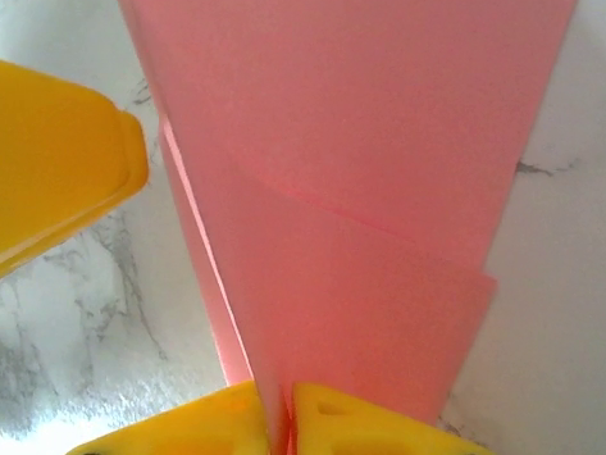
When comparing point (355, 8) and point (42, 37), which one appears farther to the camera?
point (42, 37)

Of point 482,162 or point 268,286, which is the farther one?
point 268,286

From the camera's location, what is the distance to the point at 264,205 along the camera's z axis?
0.381 feet

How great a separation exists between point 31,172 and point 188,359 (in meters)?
0.088

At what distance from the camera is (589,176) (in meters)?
0.078

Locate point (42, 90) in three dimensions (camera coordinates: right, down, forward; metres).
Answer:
(-0.033, -0.018, 0.062)

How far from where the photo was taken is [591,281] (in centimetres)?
7.9

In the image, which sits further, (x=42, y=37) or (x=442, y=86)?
(x=42, y=37)

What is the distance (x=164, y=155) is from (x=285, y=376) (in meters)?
0.072

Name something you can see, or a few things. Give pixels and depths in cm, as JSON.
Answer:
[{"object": "paper", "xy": [359, 91], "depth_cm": 10.0}]

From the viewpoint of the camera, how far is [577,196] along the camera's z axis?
80 millimetres

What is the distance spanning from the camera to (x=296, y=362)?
11.0cm

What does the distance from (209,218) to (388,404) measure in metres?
0.062

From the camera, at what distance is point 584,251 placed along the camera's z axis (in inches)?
3.12

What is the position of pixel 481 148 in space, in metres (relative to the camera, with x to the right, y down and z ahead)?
(0.030, -0.014, 0.087)

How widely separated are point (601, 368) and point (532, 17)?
0.056m

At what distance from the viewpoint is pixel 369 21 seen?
9.8 cm

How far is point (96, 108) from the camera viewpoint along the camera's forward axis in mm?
68
